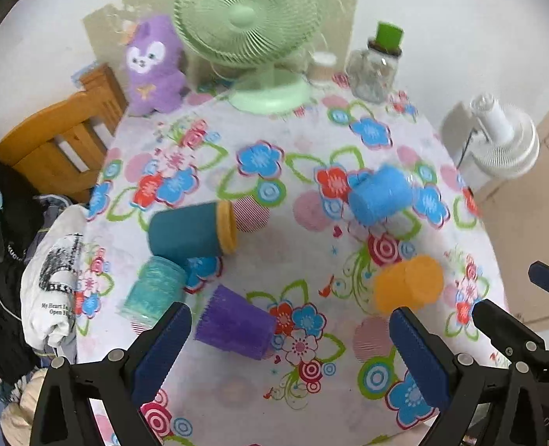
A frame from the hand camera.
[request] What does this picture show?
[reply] A table with a floral cloth holds several colourful cups lying on their sides, with a green fan and a purple plush toy at the back and dark gripper fingers in the foreground.
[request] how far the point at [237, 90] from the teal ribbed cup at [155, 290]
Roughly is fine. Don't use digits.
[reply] sixteen inches
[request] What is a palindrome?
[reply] A palindrome is a word or phrase that reads the same forwards and backwards, such as "level".
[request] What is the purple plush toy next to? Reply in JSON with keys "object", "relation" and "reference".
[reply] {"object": "purple plush toy", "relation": "next to", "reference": "green fan"}
